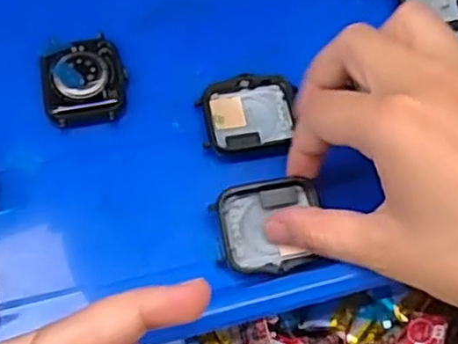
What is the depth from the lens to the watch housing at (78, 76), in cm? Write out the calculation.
Edge pixels: (84, 39), (84, 126)
True size across the view ≈ 3.9 cm
Size in pixels = 126 − 39 = 87 px
Focal length ≈ 680 px
Distance = focal length × true size ÷ size in pixels = 680 × 3.9 ÷ 87 = 30.5 cm
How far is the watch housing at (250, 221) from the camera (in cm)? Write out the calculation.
Edge pixels: (214, 205), (318, 205)
True size across the view ≈ 4.3 cm
Size in pixels = 318 − 214 = 104 px
Distance = focal length × true size ÷ size in pixels = 680 × 4.3 ÷ 104 = 28.1 cm
